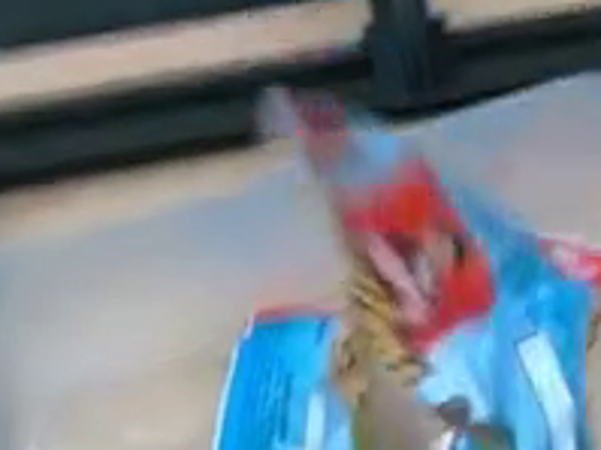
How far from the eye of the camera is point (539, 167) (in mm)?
299

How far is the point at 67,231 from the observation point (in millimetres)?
314

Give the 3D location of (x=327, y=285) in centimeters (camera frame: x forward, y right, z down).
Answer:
(30.1, 0.9, 1.9)

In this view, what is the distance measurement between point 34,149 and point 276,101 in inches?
3.01

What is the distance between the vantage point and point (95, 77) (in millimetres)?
332

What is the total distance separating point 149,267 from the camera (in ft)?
1.010

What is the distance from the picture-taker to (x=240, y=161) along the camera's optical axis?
0.316 m

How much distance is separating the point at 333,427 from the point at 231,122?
0.357 feet

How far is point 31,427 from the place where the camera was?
0.977 feet

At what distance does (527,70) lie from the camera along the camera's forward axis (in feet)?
0.994

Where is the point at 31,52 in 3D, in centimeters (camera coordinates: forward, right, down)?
(34.8, -8.6, -5.5)

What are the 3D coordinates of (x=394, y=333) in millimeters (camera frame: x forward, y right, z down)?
(241, 24, 27)

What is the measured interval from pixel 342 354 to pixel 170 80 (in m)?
0.116

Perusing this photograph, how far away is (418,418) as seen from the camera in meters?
0.236

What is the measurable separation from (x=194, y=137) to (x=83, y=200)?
0.041m

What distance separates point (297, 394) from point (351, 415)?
0.62 inches

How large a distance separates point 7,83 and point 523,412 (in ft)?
0.653

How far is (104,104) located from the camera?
1.047 ft
